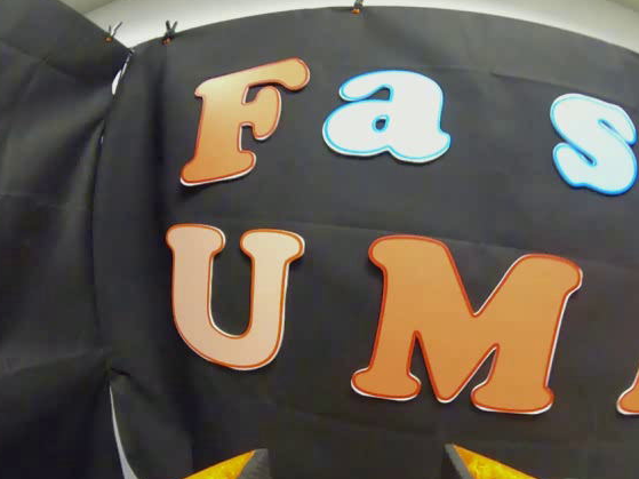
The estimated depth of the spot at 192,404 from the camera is 0.765 m.
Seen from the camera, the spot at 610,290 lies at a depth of 0.486 m.
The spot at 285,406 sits 0.641 m from the camera.
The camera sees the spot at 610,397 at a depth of 0.448 m.
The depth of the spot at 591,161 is 0.534 m.
